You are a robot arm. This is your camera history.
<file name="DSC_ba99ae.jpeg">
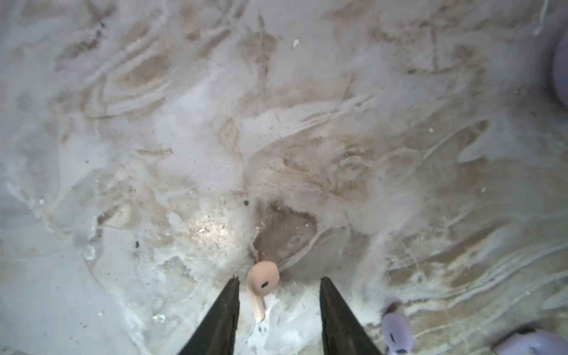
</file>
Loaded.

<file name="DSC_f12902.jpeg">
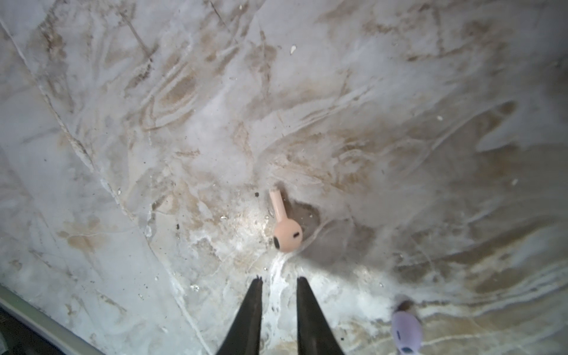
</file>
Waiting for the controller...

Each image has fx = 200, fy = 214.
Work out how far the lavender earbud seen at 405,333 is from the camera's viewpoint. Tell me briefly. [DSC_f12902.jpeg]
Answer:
Around 97 mm.
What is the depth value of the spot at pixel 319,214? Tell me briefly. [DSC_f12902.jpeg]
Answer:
Depth: 112 mm.
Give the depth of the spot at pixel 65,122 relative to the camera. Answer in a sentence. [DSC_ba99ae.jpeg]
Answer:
Its depth is about 101 mm.
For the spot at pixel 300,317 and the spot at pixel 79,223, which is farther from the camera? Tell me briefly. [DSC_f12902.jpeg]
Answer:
Looks like the spot at pixel 79,223.
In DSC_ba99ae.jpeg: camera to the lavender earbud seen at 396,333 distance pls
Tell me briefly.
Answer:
Maybe 101 mm.
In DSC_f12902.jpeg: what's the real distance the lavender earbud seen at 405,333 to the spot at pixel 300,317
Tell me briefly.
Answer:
Straight line: 60 mm.
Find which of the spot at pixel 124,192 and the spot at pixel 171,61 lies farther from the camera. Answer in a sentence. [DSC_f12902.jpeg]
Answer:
The spot at pixel 124,192 sits farther back.
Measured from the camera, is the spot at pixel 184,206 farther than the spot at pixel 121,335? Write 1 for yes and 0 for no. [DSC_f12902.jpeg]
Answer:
0
